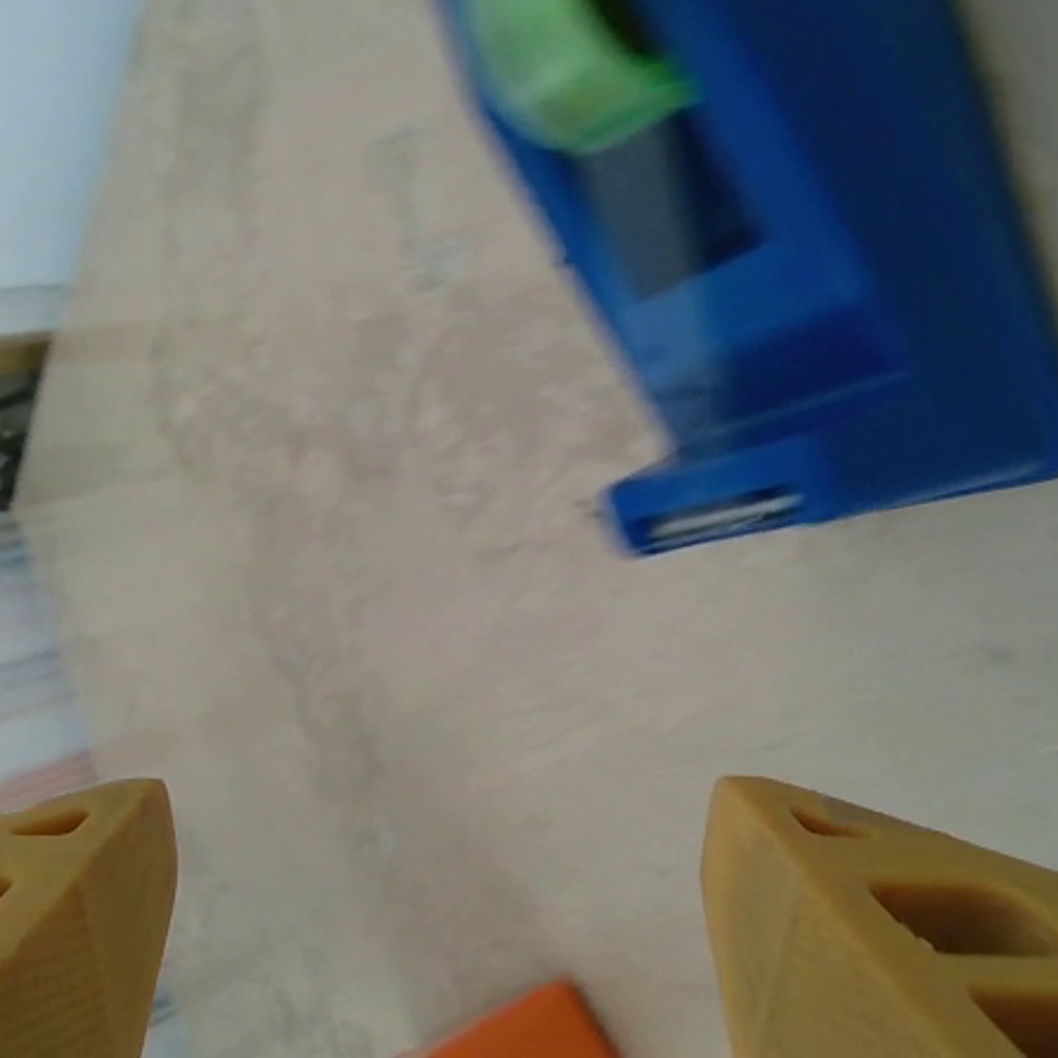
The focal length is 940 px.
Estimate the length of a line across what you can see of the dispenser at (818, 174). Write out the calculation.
Real span: about 7.6 cm
Endpoints: (564, 255), (993, 119)
Span in the image = sqrt((993 - 564)^2 + (255 - 119)^2) = 450 px
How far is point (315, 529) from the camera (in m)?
0.404
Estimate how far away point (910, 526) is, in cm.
18.9
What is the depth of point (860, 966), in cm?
6.2
